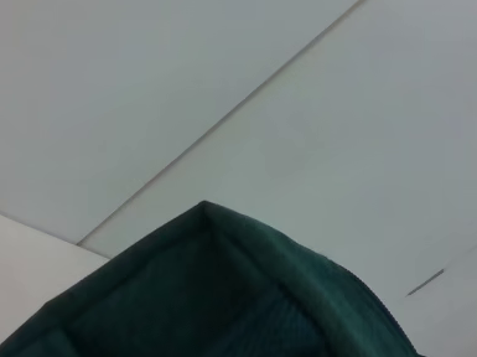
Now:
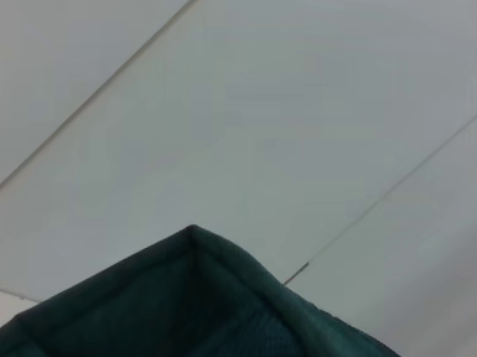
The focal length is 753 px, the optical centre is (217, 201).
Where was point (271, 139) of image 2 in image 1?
[424, 141]
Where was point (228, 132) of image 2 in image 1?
[381, 132]
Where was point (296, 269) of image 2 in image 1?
[431, 275]
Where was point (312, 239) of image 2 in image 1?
[452, 246]
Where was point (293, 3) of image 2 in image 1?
[464, 4]
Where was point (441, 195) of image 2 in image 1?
out of view
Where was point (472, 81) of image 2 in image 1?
out of view
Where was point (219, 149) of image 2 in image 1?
[370, 149]
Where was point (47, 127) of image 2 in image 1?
[209, 119]
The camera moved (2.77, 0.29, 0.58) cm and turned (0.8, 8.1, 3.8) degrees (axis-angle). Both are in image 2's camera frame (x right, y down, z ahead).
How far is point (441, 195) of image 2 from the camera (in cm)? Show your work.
In image 1: out of view, so can't triangulate
Depth ≈ 79.6 cm
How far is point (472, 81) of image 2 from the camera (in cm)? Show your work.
In image 1: out of view, so can't triangulate
Depth ≈ 65.4 cm
